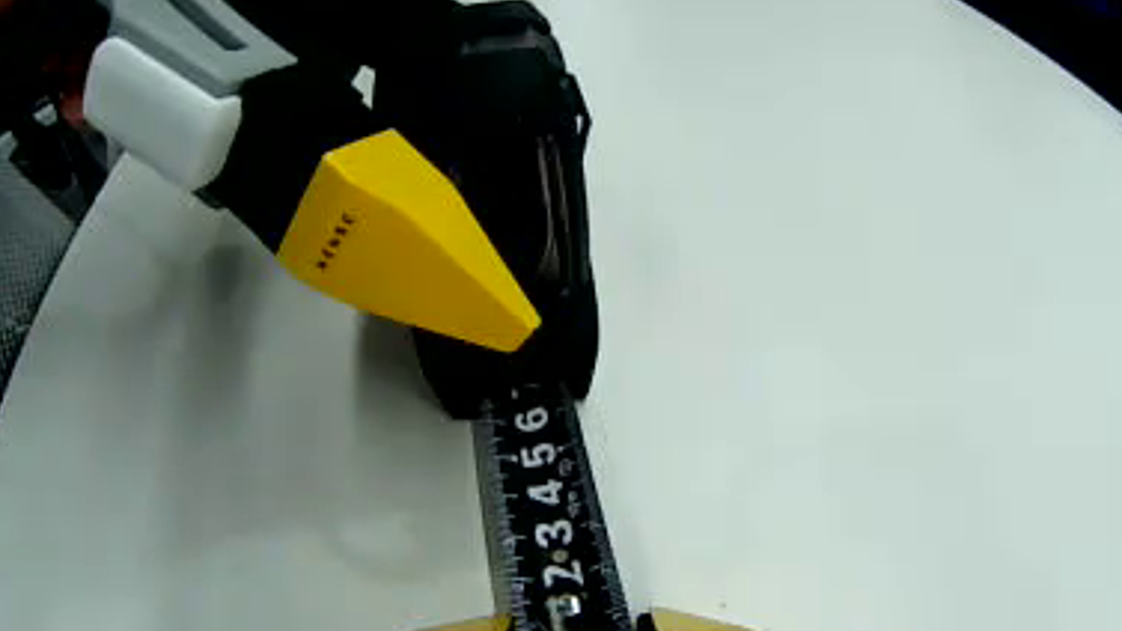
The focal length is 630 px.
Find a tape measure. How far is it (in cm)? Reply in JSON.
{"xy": [552, 558], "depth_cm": 11.9}
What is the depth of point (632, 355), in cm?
16.8
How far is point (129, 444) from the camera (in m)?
0.157
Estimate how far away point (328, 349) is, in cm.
17.7
